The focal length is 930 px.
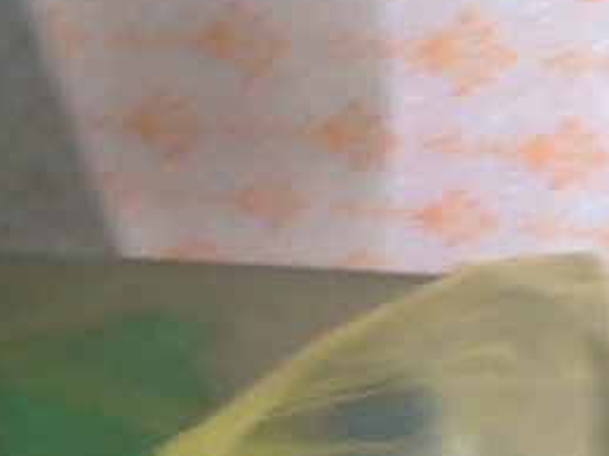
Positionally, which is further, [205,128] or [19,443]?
[205,128]

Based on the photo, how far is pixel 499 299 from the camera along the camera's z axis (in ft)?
0.928

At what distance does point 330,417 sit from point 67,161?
1.078 feet

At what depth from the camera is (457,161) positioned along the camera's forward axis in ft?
1.874

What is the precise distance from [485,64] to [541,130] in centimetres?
5.9

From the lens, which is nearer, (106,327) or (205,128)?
(106,327)

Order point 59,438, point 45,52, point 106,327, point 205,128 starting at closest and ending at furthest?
point 59,438 → point 106,327 → point 45,52 → point 205,128

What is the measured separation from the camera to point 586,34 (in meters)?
0.480

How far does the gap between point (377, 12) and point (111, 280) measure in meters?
0.229

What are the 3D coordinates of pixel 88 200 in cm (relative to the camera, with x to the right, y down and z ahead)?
(-13.6, -1.7, 57.8)

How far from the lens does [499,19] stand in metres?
0.483

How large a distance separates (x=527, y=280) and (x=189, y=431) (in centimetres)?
11.3

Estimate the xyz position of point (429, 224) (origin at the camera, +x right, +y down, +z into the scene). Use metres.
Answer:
(0.083, -0.003, 0.624)

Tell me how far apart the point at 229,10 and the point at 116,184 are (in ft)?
0.588

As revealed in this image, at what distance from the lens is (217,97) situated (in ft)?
1.850

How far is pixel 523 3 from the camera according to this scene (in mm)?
472

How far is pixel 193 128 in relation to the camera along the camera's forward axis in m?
0.589

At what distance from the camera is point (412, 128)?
1.823 feet

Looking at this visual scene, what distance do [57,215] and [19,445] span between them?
0.270 m

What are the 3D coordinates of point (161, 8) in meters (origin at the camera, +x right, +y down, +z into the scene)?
(-0.081, -0.124, 0.516)

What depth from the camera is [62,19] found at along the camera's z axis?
20.99 inches

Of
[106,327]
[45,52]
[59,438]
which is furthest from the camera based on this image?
[45,52]

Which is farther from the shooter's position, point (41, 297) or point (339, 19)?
point (339, 19)
